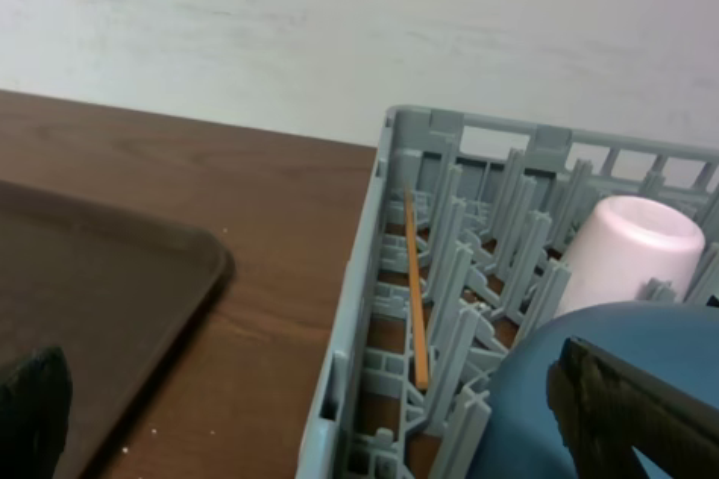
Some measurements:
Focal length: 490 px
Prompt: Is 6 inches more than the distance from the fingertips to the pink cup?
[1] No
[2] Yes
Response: 1

